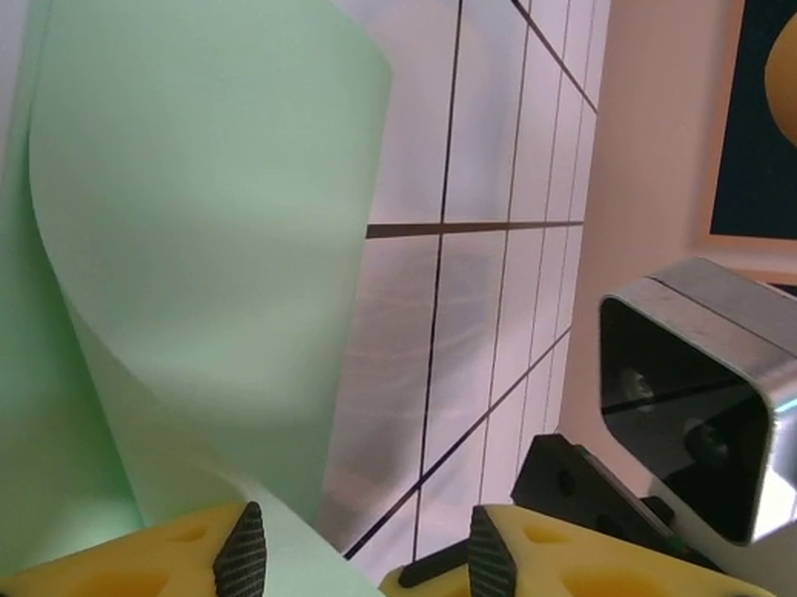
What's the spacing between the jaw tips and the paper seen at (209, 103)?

7.8cm

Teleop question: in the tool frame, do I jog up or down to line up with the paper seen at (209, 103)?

up

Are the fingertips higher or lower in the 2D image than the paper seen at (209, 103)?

lower

